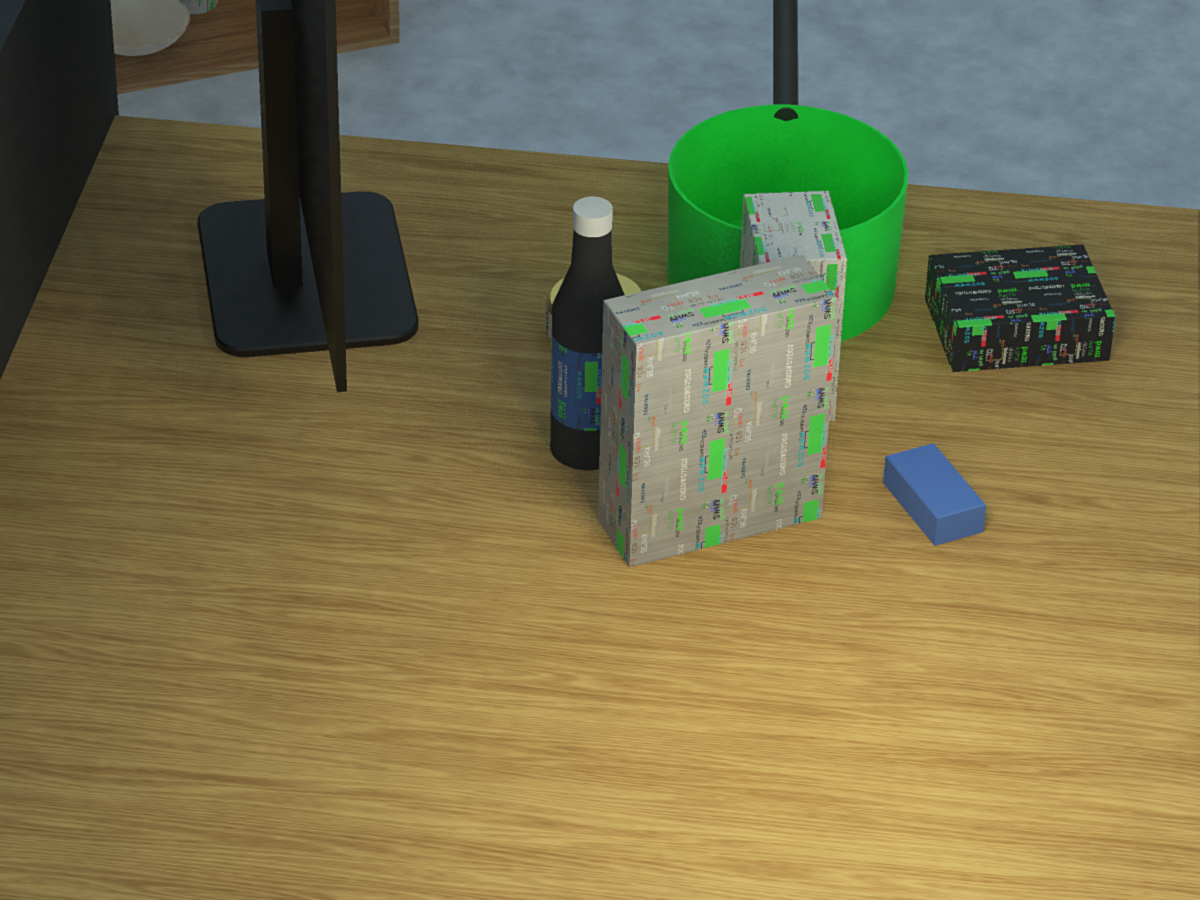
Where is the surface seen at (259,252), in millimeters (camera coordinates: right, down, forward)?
(-290, -168, 3089)

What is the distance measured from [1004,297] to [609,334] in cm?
44.1

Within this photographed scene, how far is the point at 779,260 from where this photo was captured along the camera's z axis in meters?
2.741

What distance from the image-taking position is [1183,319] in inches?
120.26

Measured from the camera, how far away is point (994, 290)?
3.002 metres

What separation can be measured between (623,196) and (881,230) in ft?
0.987

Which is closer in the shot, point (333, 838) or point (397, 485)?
point (333, 838)

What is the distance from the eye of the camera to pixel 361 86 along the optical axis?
4.793 m

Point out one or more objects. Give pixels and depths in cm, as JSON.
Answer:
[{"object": "bottle", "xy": [581, 337], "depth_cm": 279.7}, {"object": "block", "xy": [934, 494], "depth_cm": 281.3}]

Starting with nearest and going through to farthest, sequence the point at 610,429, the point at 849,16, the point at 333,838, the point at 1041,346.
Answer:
the point at 333,838
the point at 610,429
the point at 1041,346
the point at 849,16

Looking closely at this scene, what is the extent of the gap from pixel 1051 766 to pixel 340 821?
513 mm

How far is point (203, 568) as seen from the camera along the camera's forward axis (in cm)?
277.1

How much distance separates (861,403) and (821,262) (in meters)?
0.166

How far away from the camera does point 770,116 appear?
3.098 m

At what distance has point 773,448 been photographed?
2.768m

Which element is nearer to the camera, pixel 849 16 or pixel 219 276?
pixel 219 276

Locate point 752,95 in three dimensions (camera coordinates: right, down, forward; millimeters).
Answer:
(202, -469, 4794)

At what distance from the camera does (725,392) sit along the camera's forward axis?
271.4 cm
